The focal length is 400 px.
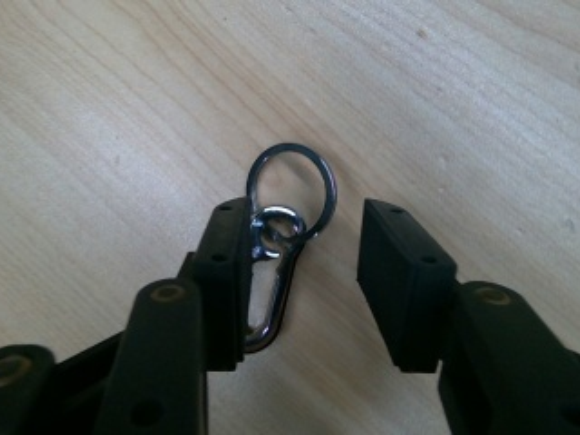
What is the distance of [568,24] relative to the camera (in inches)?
4.50

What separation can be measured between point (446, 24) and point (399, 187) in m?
0.05

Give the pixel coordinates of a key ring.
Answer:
[290, 194]

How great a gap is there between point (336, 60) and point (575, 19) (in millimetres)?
68

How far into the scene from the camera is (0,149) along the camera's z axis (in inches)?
5.16

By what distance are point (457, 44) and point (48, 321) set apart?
0.528ft

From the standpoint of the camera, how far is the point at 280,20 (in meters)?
0.12

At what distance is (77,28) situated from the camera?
4.95 inches

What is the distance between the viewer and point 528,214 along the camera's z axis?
0.12m

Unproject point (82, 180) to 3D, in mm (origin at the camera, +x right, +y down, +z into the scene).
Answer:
(-70, -13, 130)

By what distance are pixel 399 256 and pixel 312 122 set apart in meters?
0.06

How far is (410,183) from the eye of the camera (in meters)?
0.12

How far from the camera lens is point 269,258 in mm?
125

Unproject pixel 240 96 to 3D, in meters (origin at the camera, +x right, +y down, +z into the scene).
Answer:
(-0.016, -0.038, 0.123)

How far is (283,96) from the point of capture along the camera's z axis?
0.401ft
